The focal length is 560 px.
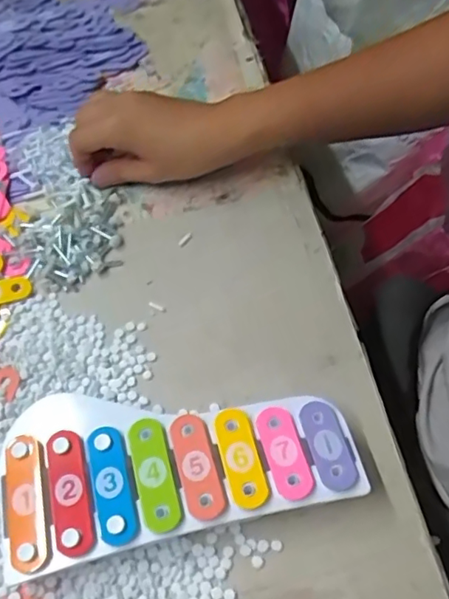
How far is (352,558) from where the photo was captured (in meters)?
0.344

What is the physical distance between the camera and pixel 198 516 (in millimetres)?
326

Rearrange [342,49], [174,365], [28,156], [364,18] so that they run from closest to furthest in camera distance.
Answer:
[174,365], [28,156], [342,49], [364,18]

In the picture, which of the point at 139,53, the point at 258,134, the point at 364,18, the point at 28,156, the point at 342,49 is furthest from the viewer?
the point at 364,18

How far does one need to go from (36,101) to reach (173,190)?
19.6 cm

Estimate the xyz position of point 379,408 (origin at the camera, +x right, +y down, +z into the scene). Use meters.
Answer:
(0.110, 0.078, 0.397)

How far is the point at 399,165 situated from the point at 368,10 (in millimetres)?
316

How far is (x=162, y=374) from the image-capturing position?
41.8 cm

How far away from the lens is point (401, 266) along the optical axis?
0.697 metres

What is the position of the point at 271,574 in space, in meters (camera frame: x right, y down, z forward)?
(0.030, 0.174, 0.339)

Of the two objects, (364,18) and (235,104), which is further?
(364,18)

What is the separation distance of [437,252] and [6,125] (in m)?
0.480

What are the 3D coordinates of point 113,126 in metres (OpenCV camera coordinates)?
(-0.092, -0.141, 0.468)

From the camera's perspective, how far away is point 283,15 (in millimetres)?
1168

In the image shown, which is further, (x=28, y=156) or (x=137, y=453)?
(x=28, y=156)

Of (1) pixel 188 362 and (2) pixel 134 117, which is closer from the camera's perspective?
(1) pixel 188 362

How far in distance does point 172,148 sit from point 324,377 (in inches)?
8.83

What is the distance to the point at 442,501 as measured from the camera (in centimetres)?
43.1

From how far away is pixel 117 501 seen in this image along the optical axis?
1.094ft

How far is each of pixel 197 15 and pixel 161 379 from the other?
47.0 cm

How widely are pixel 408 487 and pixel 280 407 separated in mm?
102

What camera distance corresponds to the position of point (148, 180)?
50.1 centimetres

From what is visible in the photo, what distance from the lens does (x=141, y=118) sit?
468 millimetres
